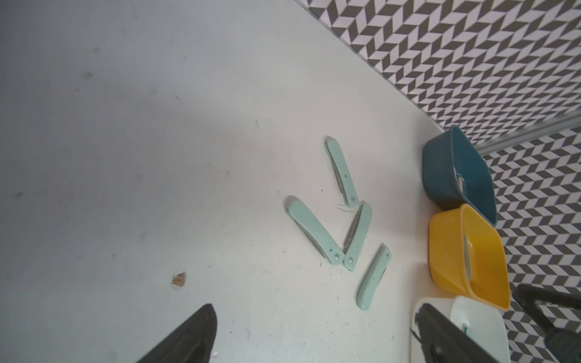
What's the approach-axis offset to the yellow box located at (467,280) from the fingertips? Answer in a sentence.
Moving straight along its axis, the tool tip reaches the level of the yellow box located at (467,280) after 185 mm.
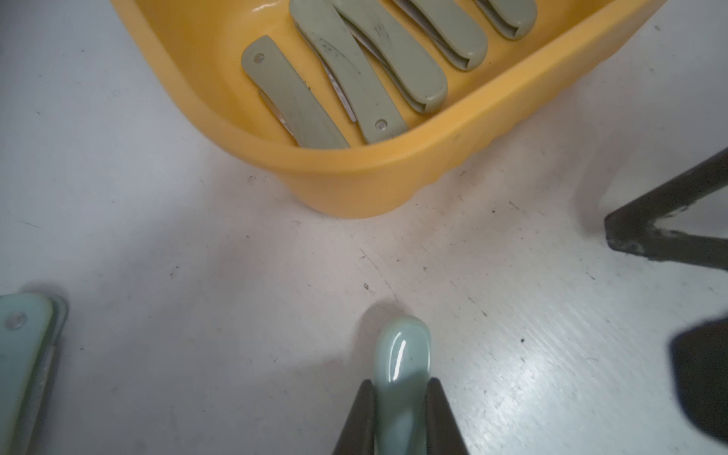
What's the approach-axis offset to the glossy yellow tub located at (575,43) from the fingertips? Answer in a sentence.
Moving straight along its axis, the tool tip reaches the level of the glossy yellow tub located at (575,43) after 28 mm.
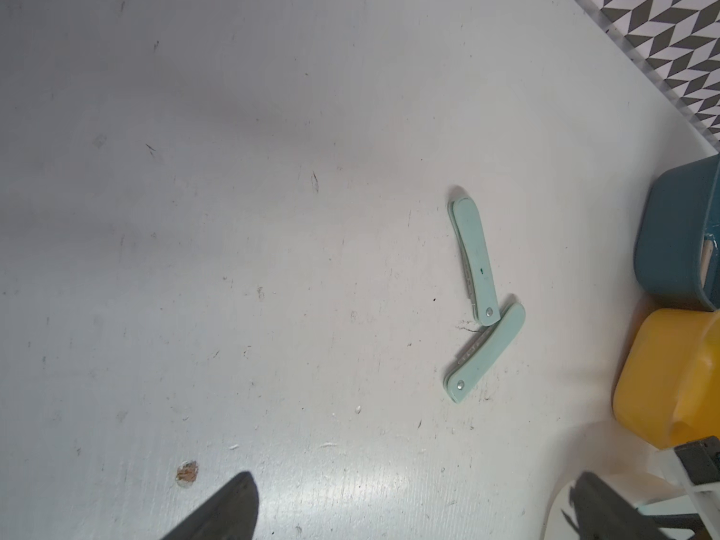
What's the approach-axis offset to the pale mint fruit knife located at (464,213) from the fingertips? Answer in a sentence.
Moving straight along its axis, the tool tip reaches the level of the pale mint fruit knife located at (464,213) after 183 mm.
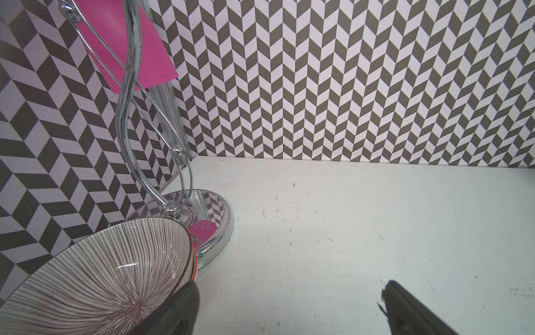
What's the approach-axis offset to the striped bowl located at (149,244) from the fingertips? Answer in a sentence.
Moving straight along its axis, the tool tip reaches the level of the striped bowl located at (149,244) after 116 mm.
